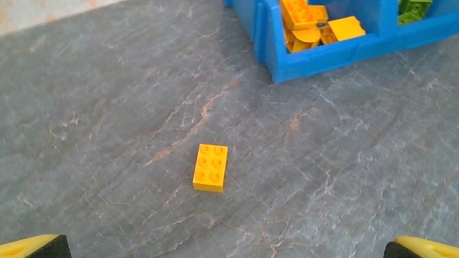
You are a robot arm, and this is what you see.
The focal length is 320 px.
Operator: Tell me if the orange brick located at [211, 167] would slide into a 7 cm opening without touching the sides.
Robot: yes
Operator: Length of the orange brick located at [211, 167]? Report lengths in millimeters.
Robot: 52 mm or so.
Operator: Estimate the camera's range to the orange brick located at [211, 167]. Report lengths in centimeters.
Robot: That's 34.9 cm.
